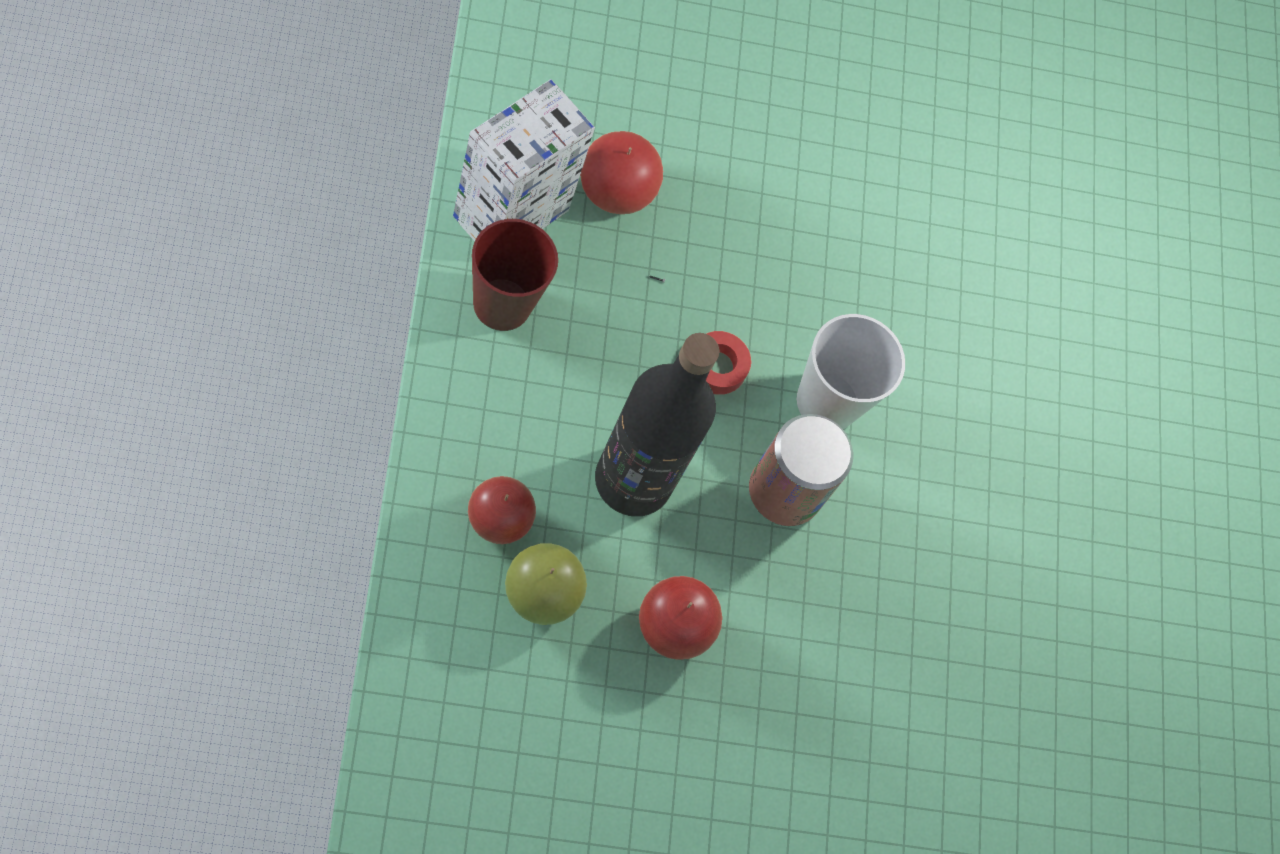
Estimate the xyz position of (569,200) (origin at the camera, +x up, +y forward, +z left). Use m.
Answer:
(0.223, 1.929, 0.069)

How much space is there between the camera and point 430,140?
302.0cm

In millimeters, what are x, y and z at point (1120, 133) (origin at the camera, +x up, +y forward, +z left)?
(317, 2116, -519)

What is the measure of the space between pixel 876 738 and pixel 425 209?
142.7cm

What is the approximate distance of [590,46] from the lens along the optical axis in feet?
6.672

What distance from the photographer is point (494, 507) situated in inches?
69.49

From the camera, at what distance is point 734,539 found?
1.857m

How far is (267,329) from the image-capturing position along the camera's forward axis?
2854mm

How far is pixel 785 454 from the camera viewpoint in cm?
177.8

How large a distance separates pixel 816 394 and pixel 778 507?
0.372ft

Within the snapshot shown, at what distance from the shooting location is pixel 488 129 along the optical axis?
178.4 cm

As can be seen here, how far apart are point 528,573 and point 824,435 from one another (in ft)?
0.981

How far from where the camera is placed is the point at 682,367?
160.0cm

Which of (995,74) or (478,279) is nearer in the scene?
(478,279)

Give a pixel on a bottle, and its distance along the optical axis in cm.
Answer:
(659, 431), 166.9 cm

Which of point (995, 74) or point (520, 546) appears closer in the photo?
point (520, 546)

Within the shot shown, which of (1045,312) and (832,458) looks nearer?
(832,458)

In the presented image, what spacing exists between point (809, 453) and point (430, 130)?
1.417 metres
